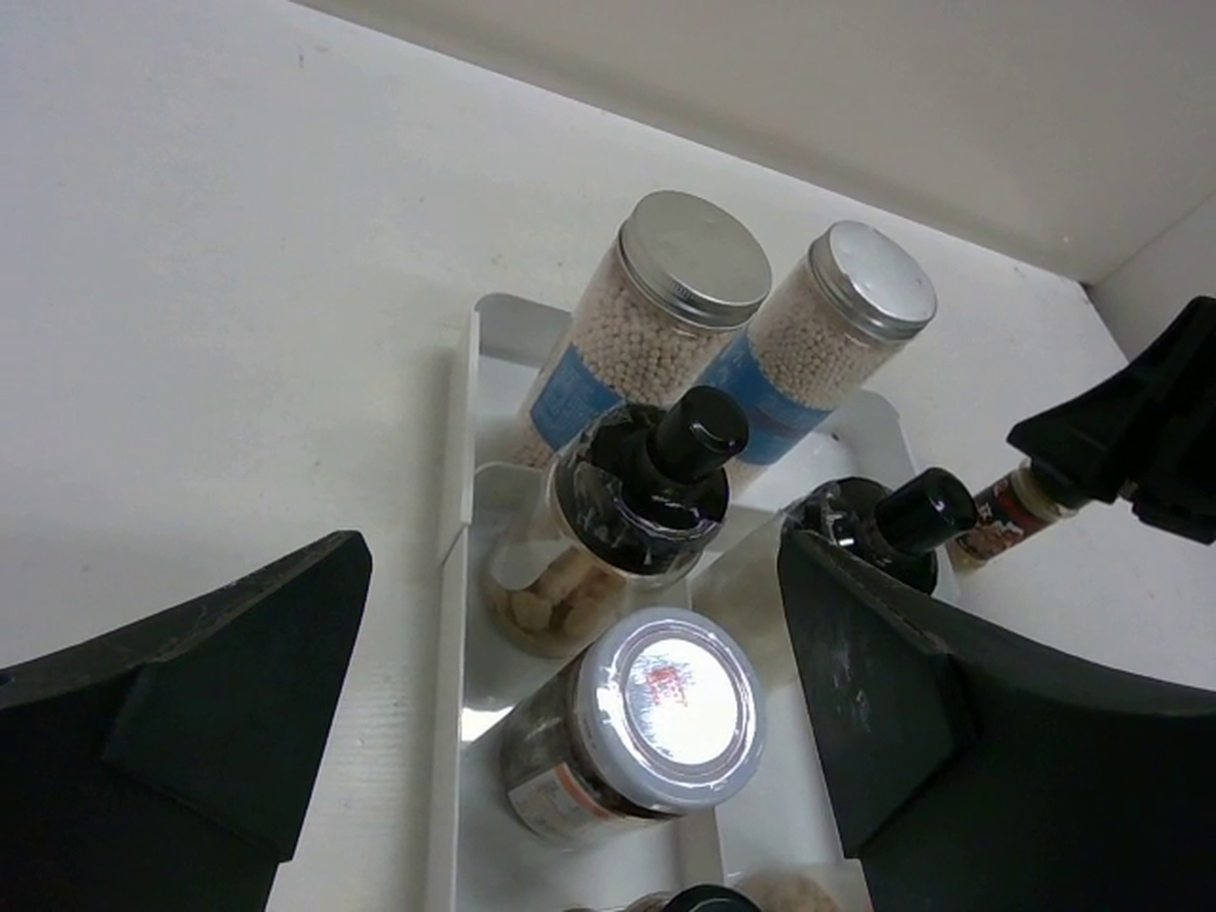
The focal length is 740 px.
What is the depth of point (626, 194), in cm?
54.0
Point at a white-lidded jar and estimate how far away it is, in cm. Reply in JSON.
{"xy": [681, 276], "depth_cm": 25.1}
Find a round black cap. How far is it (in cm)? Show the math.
Location: (922, 513)
Edges: (886, 540), (963, 489)
Size in the image = √((963 - 886)² + (540 - 489)²) = 92 px
Actual size ≈ 3.1 cm
Distance from the camera = focal length × actual size / size in the image = 740 × 3.1 / 92 = 24.9 cm
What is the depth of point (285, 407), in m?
0.337
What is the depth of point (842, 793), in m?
0.113
